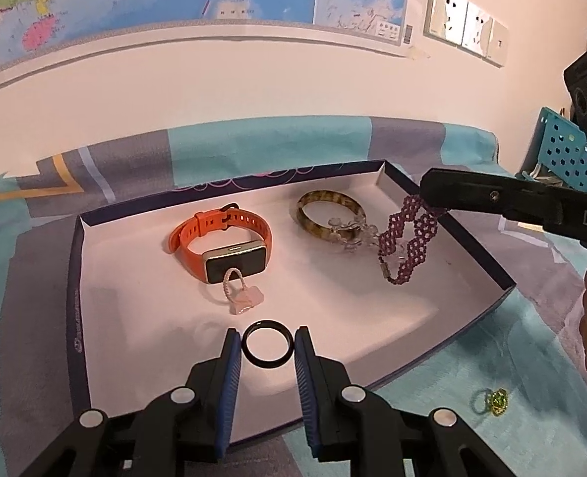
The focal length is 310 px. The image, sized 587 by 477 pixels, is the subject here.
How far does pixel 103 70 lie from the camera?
0.697 ft

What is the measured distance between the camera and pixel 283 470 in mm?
118

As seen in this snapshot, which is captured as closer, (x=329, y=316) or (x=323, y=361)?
(x=323, y=361)

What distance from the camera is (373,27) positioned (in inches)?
11.85

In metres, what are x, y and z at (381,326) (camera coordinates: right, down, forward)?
(0.059, 0.057, 0.191)

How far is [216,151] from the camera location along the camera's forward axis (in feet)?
0.99

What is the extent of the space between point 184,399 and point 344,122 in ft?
1.19

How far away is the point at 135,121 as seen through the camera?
26.1 centimetres

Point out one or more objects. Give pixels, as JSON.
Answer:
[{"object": "purple beaded bracelet", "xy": [403, 242]}, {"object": "black ring", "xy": [267, 349]}]

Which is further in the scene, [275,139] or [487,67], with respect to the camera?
[487,67]

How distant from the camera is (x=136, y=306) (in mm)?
173

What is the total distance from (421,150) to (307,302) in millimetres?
360

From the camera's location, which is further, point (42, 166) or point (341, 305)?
point (42, 166)

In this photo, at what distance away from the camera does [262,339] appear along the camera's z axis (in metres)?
0.14

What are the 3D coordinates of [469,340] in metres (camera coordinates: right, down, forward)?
(0.131, 0.072, 0.188)

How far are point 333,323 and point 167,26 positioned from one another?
0.29m

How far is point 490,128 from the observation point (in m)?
0.53

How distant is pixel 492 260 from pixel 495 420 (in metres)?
0.13
